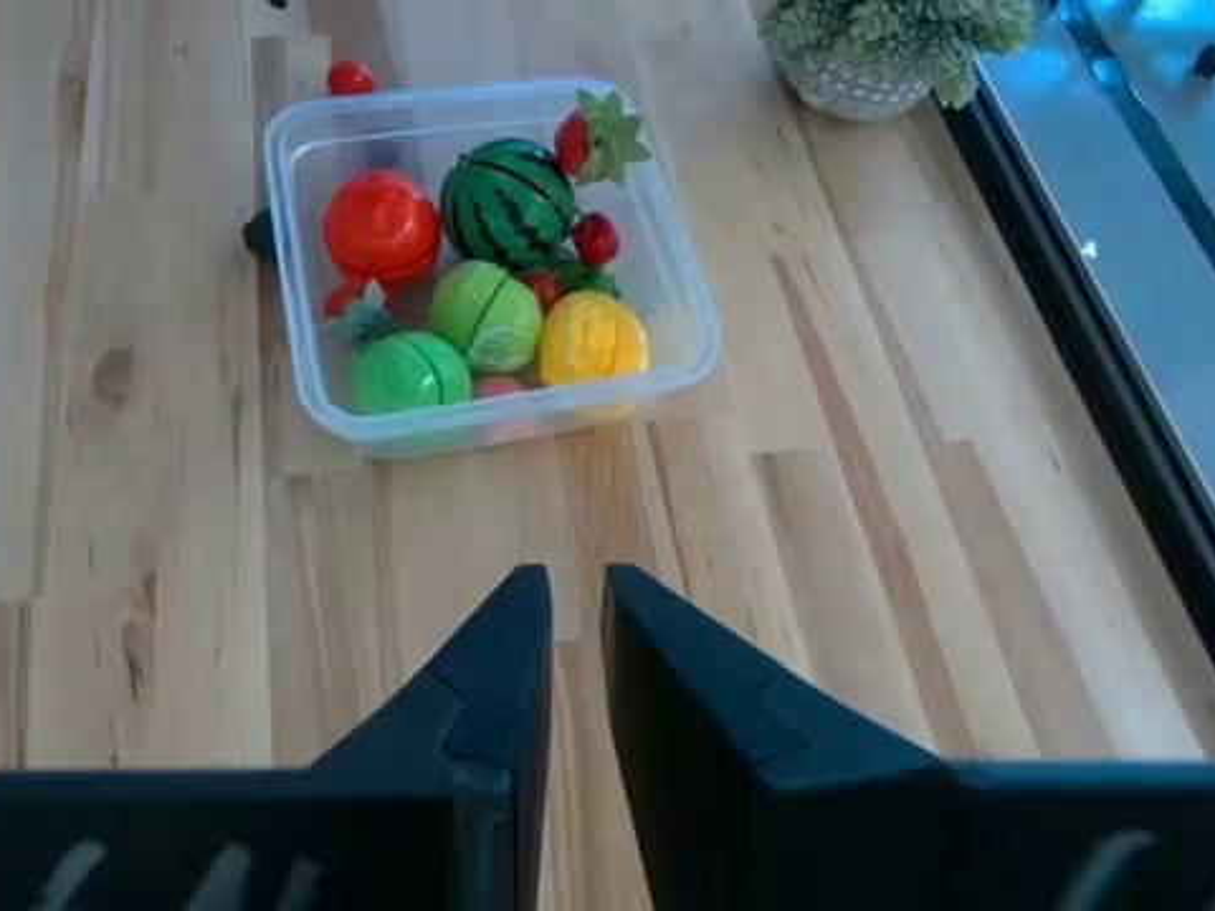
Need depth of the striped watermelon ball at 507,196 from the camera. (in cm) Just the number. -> 38.0
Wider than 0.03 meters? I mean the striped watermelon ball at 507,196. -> yes
